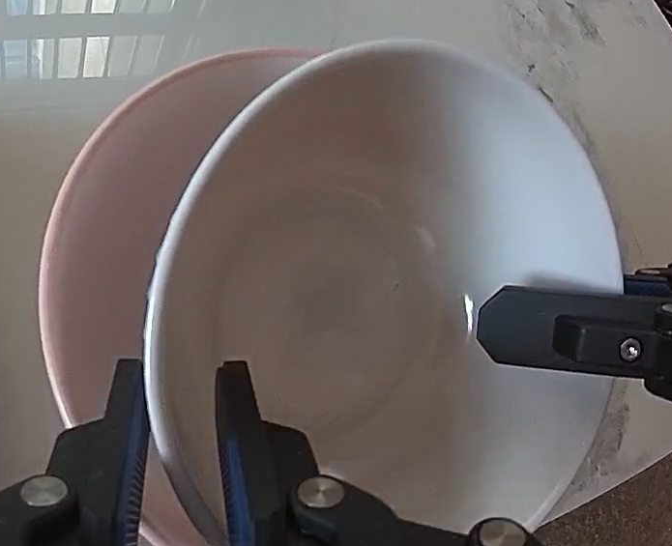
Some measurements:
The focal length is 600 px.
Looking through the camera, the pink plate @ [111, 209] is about 12.6cm away.
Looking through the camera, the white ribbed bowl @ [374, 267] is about 16.3cm away.
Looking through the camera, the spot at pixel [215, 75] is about 14.6cm away.
